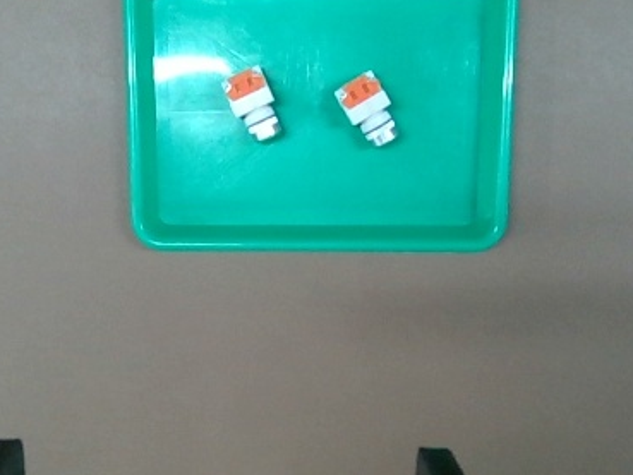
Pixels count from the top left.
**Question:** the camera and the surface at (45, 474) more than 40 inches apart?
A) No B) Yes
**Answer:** A)

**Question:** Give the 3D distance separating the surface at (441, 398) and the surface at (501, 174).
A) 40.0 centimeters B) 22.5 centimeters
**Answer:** B)

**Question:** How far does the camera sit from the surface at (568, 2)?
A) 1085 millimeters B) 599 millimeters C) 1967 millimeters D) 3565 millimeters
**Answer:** B)

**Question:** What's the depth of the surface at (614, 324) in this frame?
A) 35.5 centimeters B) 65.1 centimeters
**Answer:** B)

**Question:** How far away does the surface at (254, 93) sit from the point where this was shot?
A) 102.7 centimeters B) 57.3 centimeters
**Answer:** B)

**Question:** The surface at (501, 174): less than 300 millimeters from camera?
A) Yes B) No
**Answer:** B)

